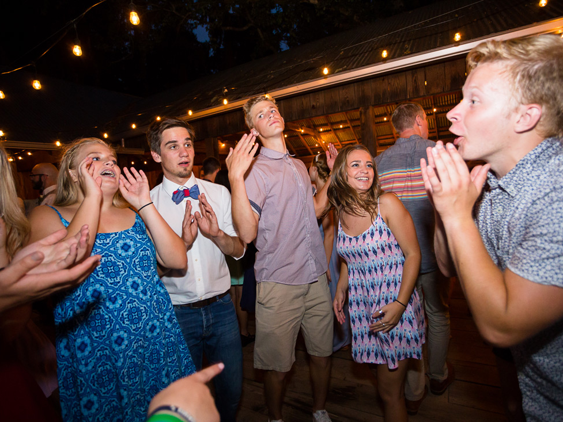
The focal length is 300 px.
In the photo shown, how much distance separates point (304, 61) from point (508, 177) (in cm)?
620

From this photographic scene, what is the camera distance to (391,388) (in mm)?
1821

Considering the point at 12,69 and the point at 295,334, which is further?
the point at 12,69

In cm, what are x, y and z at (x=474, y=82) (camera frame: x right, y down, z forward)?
(66, -44, 100)

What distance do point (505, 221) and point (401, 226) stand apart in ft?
2.99

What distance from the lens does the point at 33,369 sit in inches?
74.9

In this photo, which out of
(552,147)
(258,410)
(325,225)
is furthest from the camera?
(325,225)

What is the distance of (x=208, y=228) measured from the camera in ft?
6.52

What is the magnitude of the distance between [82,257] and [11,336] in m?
0.56

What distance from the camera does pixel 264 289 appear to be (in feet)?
6.80

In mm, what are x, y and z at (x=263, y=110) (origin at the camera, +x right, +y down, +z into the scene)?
(-131, -754, 2279)

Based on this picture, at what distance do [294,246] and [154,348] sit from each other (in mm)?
1022

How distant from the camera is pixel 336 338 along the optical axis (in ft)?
10.2

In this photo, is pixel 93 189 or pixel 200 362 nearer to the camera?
pixel 93 189

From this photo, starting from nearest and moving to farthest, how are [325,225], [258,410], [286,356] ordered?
1. [286,356]
2. [258,410]
3. [325,225]

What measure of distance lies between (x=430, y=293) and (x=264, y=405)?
1744 millimetres

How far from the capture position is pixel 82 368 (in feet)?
4.61

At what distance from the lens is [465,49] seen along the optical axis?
3907 millimetres

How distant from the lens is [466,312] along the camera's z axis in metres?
3.76

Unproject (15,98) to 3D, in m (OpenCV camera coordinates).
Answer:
(-7.86, -3.34, 9.33)

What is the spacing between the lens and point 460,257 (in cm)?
89

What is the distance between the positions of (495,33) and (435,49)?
0.70 m

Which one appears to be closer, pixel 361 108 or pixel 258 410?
pixel 258 410
